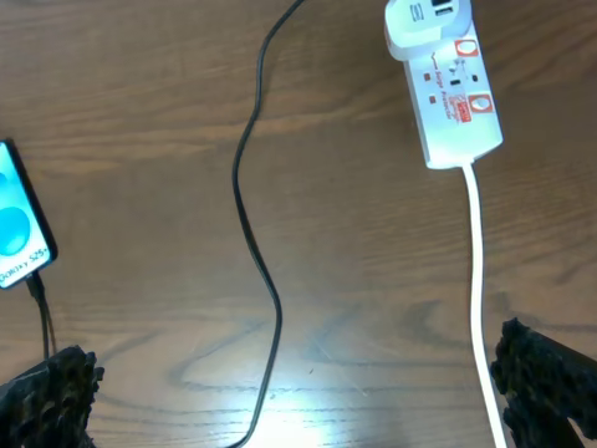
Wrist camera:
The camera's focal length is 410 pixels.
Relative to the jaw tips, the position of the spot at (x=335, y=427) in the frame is lower.
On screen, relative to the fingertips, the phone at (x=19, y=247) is higher.
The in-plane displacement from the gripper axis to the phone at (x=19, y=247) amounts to 285 millimetres left and 133 millimetres down.
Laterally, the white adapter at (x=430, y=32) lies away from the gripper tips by 124 millimetres right.
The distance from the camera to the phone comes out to 434 millimetres.
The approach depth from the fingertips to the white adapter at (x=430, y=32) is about 301 millimetres.
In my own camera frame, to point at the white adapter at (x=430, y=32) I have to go up.
